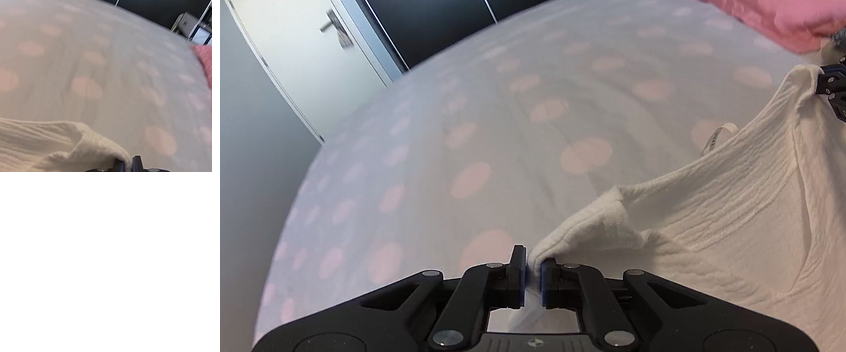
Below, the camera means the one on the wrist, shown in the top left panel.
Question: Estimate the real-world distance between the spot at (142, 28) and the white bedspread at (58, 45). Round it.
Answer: 60 centimeters

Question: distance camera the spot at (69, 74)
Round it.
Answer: 41 centimeters

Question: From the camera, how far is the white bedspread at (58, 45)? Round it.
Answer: 50 centimeters

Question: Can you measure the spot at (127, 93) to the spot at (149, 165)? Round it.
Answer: 18 centimeters

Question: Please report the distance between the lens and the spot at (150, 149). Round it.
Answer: 32 centimeters

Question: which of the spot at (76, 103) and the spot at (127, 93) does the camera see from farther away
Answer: The spot at (127, 93)

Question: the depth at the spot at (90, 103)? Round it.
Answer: 36 centimeters

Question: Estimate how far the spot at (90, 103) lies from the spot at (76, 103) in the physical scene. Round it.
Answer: 3 centimeters

